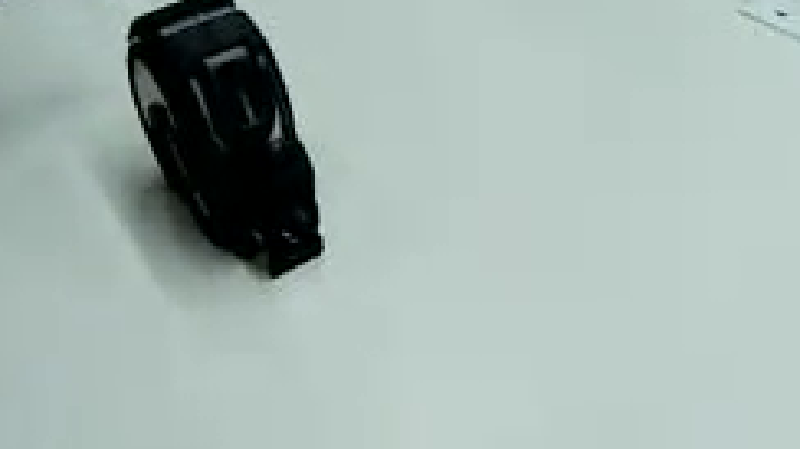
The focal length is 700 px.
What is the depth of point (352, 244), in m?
0.271
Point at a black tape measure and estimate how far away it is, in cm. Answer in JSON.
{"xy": [208, 80], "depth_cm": 23.7}
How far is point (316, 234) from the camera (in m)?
0.263
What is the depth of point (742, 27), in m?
0.413
